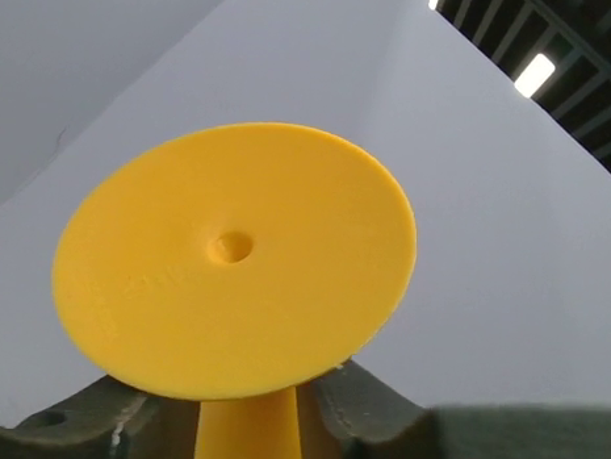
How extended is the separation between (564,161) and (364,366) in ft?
1.24

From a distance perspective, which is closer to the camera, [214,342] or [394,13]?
[214,342]

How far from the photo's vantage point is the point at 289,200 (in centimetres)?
10.8

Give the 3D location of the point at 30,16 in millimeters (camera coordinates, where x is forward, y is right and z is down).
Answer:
(577, -314, -243)

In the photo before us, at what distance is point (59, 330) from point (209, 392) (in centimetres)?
78.4

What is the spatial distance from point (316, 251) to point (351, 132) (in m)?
0.66

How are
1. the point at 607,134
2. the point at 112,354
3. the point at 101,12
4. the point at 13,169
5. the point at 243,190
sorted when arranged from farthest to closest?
the point at 607,134 → the point at 13,169 → the point at 101,12 → the point at 243,190 → the point at 112,354

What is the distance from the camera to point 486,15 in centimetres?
284.3

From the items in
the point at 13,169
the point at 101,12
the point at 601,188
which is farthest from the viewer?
the point at 13,169

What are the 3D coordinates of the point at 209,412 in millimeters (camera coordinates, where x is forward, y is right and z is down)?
(125, -24, 45)

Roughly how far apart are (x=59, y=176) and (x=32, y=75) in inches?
7.53

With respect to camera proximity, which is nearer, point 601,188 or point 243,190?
point 243,190

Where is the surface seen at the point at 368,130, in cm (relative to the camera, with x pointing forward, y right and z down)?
(73.9, 8.8, -13.8)

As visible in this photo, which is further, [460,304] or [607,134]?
[607,134]

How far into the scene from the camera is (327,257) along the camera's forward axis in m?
0.10

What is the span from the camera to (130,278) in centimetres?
9.9

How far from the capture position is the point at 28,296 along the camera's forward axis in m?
0.78

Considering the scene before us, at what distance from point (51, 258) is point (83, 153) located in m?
0.17

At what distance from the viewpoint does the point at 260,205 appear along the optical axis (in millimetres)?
108

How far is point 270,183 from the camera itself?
0.11 m

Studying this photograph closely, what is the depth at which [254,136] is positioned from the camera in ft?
0.40

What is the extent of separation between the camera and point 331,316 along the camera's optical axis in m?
0.09

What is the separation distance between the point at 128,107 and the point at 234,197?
75.4 cm
